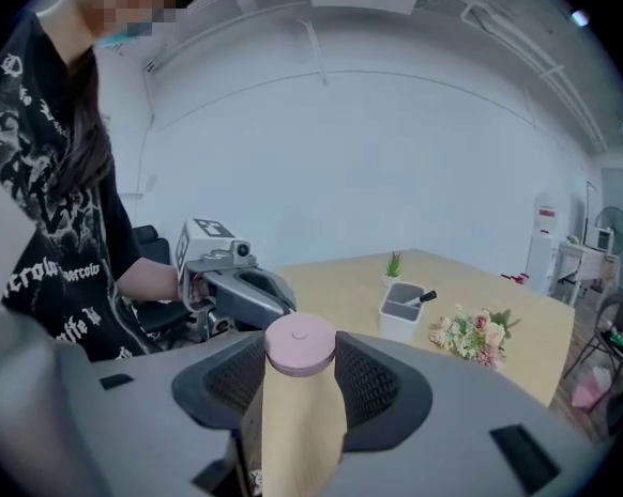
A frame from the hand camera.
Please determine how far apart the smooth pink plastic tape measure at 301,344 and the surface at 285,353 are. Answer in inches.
0.5 inches
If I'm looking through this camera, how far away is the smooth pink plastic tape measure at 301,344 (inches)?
4.1 inches
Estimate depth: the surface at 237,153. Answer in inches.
42.4 inches
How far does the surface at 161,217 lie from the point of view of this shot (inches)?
48.6 inches
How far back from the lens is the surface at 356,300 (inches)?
20.3 inches
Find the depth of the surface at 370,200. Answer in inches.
42.8 inches
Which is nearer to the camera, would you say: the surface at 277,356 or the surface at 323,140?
the surface at 277,356
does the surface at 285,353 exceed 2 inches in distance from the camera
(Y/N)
Y
